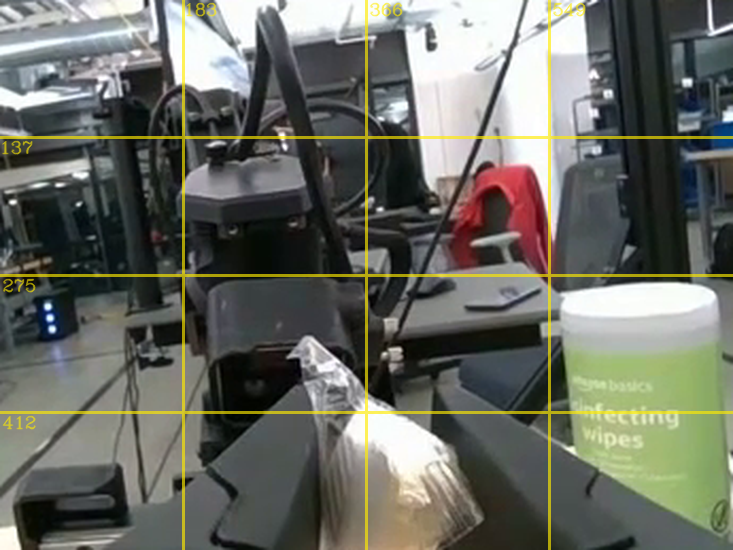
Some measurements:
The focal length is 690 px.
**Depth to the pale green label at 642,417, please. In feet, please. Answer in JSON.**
{"answer_ft": 1.6}

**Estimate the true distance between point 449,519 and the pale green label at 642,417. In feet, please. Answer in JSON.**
{"answer_ft": 1.5}

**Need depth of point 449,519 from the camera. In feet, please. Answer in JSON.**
{"answer_ft": 0.3}

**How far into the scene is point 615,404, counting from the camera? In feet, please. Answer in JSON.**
{"answer_ft": 1.6}

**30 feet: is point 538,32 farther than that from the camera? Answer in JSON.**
{"answer": false}

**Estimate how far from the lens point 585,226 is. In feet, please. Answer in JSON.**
{"answer_ft": 7.6}

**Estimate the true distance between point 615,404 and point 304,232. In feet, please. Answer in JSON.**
{"answer_ft": 1.0}

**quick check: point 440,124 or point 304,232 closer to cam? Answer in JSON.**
{"answer": "point 304,232"}

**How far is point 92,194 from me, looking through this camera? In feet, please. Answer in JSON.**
{"answer_ft": 19.7}

